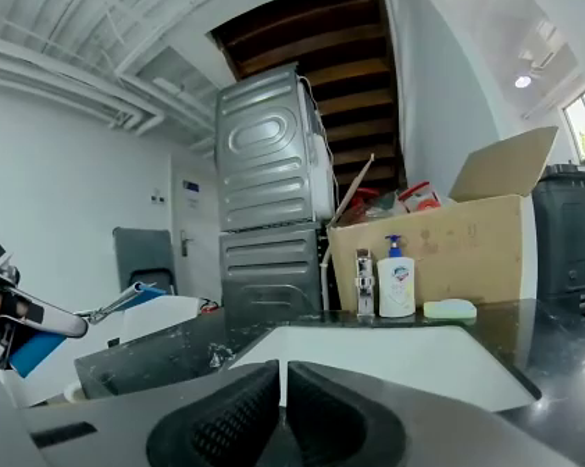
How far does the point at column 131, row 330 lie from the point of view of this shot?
Roughly 76.0 cm.
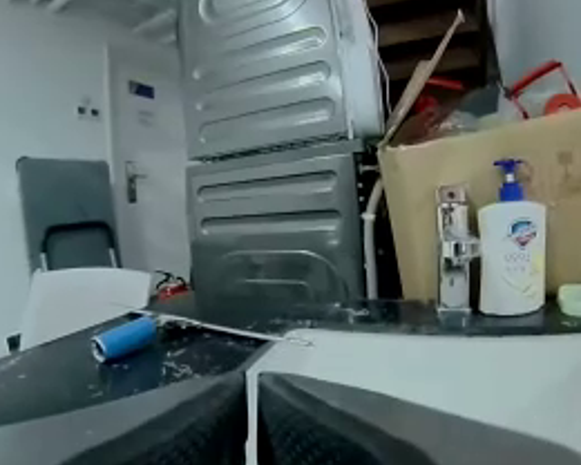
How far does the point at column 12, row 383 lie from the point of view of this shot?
Roughly 28.2 cm.
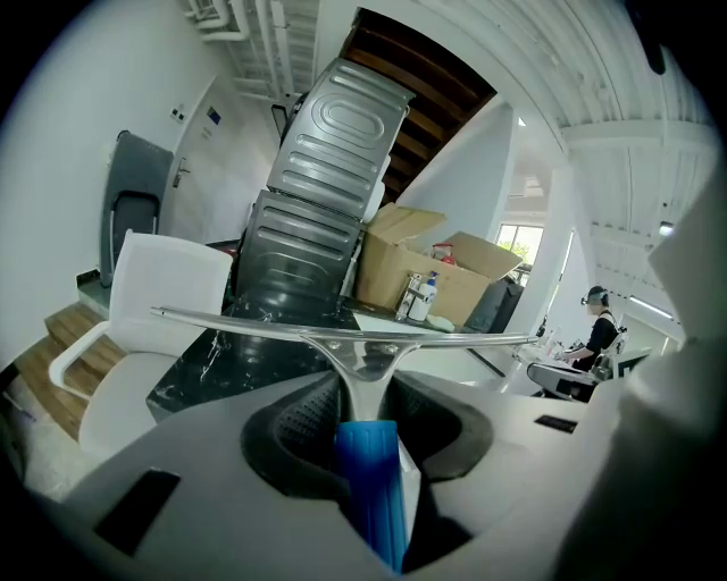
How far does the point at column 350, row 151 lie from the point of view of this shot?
Roughly 68.0 cm.
